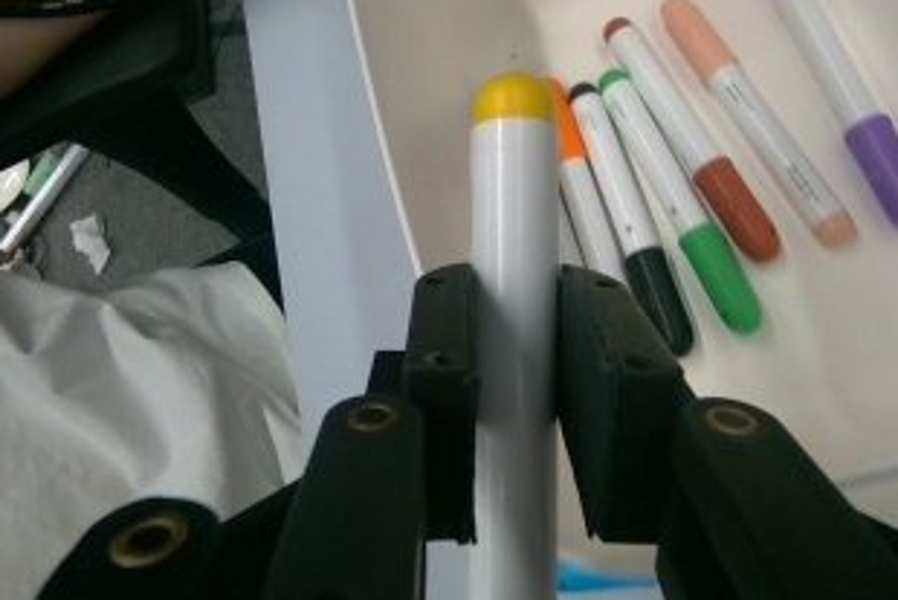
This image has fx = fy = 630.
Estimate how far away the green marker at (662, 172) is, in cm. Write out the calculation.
Real size: about 13.2 cm
Edge pixels: (606, 73), (752, 329)
Apparent size = sqrt((752 - 606)^2 + (329 - 73)^2) = 295 px
Distance from the camera = focal length * real size / apparent size = 630 * 13.2 / 295 = 28.2 cm
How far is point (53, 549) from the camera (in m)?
0.362
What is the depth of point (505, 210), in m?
0.097
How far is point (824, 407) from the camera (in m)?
0.245
